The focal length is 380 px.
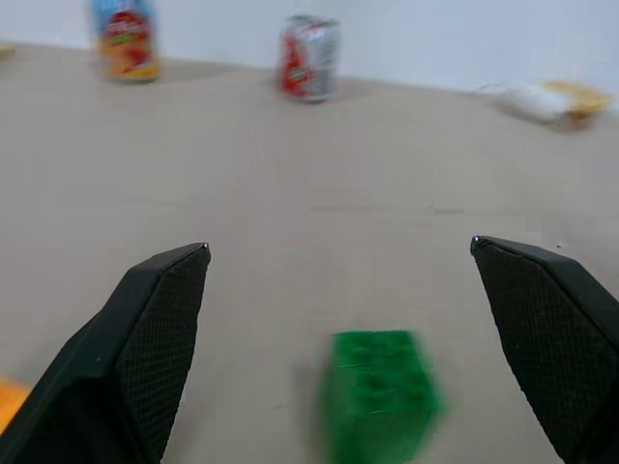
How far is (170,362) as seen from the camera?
7.5 cm

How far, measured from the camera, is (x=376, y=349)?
0.140 metres

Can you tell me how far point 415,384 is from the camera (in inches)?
5.12

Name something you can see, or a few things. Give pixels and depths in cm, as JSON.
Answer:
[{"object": "green cube", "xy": [375, 393], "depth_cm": 12.6}]

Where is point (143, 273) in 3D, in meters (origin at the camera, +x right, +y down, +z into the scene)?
(-0.032, 0.008, 0.074)

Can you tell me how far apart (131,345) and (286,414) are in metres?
0.105

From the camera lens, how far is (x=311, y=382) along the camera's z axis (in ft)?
0.519

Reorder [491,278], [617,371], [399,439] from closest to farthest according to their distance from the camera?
[617,371], [491,278], [399,439]

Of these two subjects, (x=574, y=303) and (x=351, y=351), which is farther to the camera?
(x=351, y=351)

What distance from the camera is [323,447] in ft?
0.475

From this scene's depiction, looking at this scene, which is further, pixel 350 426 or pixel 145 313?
pixel 350 426

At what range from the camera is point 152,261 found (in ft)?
0.265

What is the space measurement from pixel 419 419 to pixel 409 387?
0.036 ft

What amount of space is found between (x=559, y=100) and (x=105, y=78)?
1.923ft

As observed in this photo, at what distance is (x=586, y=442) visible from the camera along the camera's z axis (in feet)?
0.205

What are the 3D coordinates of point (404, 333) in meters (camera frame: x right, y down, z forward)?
(0.036, 0.038, 0.145)

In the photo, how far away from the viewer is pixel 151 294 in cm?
6.9

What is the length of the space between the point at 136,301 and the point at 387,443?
0.108 metres
